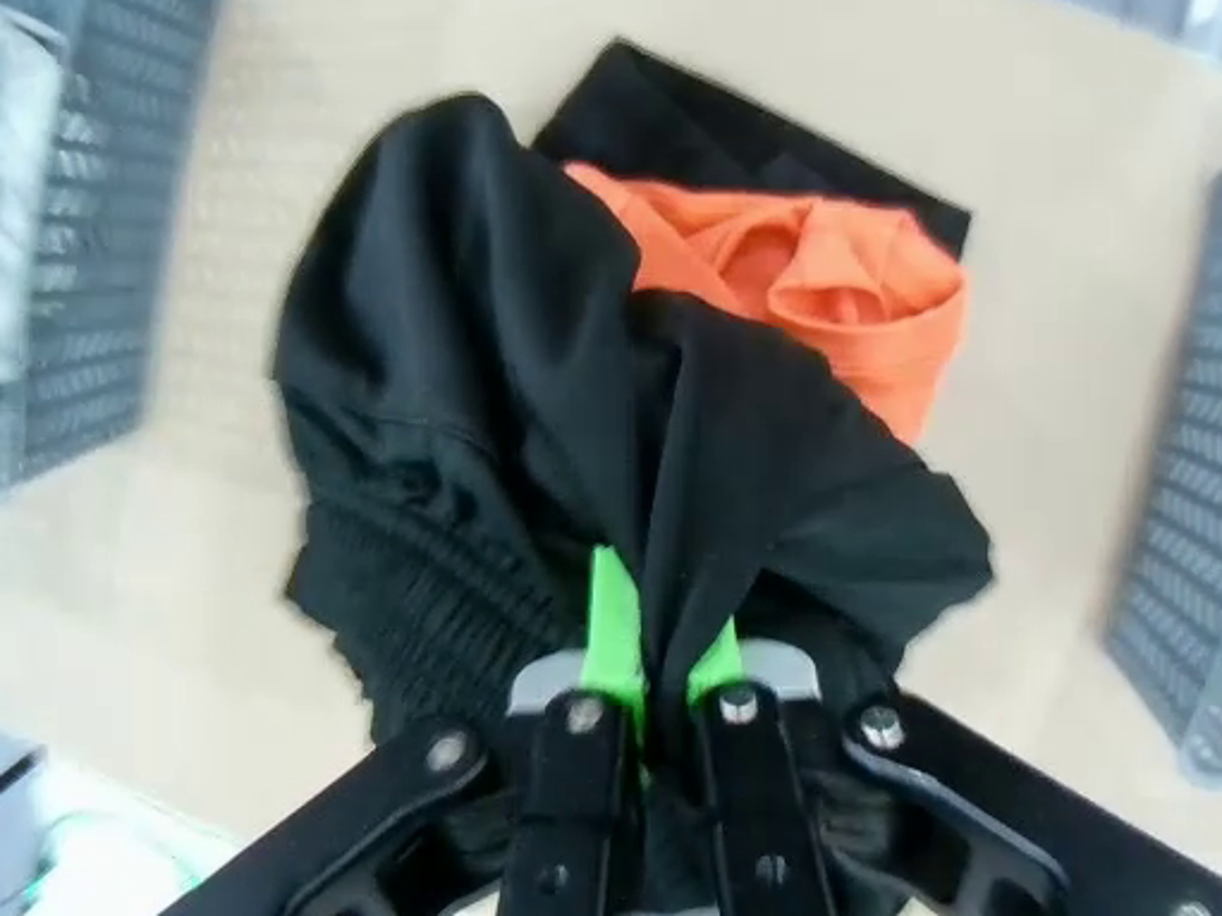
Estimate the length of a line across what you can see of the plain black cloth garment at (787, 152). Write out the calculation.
Real span ≈ 16.5 cm
Edge pixels: (568, 96), (918, 186)
Span in pixels = sqrt((918 - 568)^2 + (186 - 96)^2) = 361 px
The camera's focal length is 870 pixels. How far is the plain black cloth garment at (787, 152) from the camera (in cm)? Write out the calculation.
Distance from the camera = focal length * real span / span in pixels = 870 * 16.5 / 361 = 39.8 cm
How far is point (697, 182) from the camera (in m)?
0.373
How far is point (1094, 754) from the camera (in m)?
0.446
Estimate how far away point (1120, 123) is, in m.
0.400
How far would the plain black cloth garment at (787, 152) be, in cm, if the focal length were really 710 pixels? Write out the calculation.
Distance from the camera = focal length * real span / span in pixels = 710 * 16.5 / 361 = 32.5 cm
